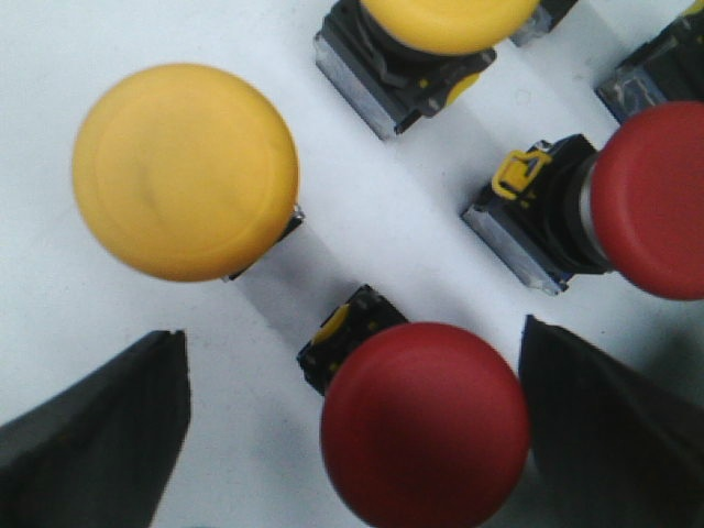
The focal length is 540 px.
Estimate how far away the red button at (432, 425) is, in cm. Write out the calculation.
Actual size ≈ 3.8 cm
Edge pixels: (321, 425), (528, 425)
Size in the image = 528 - 321 = 207 px
Depth = focal length × actual size / size in the image = 540 × 3.8 / 207 = 9.9 cm
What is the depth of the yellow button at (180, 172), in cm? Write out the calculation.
Actual size ≈ 3.7 cm
Edge pixels: (74, 172), (297, 172)
Size in the image = 297 - 74 = 223 px
Depth = focal length × actual size / size in the image = 540 × 3.7 / 223 = 9.0 cm
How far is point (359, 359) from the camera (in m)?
0.10
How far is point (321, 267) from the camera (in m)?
0.17
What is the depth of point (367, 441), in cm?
9.4
